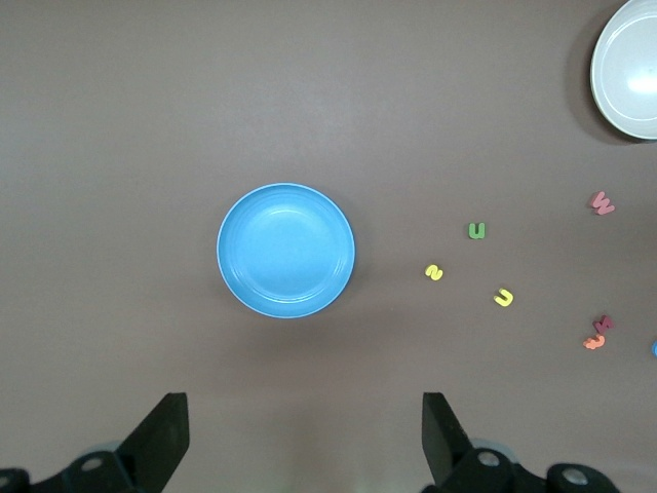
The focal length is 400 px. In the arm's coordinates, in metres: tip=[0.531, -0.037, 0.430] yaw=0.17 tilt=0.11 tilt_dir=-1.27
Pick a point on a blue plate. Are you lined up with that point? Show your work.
Blue plate: at (285, 249)
Going straight down, the gripper lands at: (320, 234)
Gap right in the picture ~ -0.051 m
Gap up in the picture ~ -0.021 m
Picture right, in the arm's axes = (cos(yaw), sin(yaw)) = (cos(0.17), sin(0.17)) = (0.986, 0.169)
Picture up, in the arm's axes = (-sin(yaw), cos(yaw)) = (-0.169, 0.986)
Move = gap right * picture right + gap up * picture up = -0.051 * (0.986, 0.169) + (-0.021) * (-0.169, 0.986) = (-0.047, -0.029) m
Goal = tip + move = (0.531, -0.037) + (-0.047, -0.029) = (0.484, -0.066) m
Distance to move = sqrt((-0.047)**2 + (-0.029)**2) = 0.055 m
Lined up (within 0.02 m)? 0.055 >= 0.02, so no
